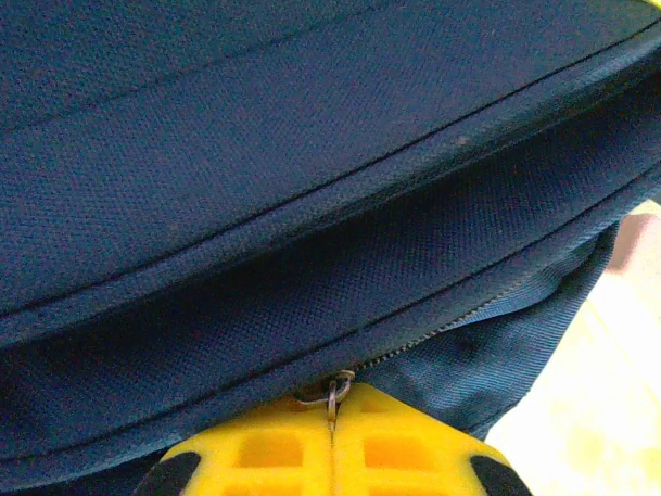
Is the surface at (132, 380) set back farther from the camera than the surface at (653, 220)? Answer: no
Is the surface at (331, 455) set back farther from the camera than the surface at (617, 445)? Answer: no
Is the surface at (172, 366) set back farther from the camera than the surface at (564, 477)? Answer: no
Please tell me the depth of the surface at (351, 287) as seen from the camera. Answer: 8.7 cm
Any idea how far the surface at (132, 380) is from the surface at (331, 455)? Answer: 4.2 cm
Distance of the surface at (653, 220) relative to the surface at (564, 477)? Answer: 16.9 cm
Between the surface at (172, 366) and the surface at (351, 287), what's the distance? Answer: 3.8 cm
